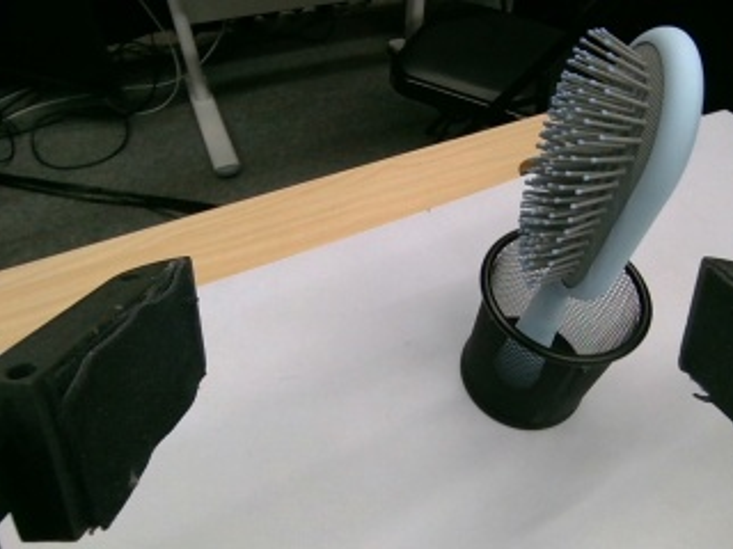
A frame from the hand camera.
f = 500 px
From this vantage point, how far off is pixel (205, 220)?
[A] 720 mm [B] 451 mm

[B]

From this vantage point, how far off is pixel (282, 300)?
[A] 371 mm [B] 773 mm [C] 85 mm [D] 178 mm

[A]

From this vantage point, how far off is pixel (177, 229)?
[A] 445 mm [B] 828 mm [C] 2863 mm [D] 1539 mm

[A]

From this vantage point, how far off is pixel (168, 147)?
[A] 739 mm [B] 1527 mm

[B]

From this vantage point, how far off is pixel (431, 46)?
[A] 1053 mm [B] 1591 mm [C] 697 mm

[A]

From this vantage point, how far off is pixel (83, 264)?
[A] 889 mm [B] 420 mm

[B]

